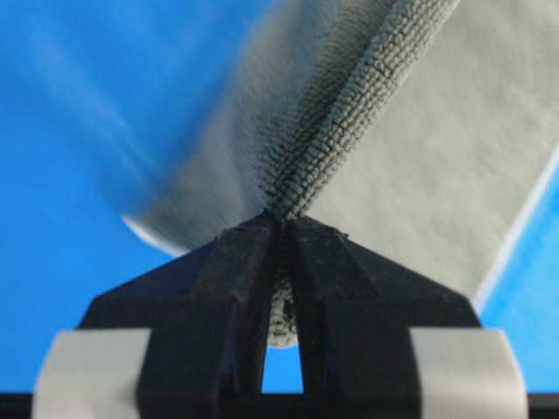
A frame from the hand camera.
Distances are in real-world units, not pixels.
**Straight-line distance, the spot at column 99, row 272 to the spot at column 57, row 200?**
5cm

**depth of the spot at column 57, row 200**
30cm

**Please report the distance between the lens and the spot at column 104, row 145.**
30cm

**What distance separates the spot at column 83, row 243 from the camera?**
30cm

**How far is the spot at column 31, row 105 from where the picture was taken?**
29cm

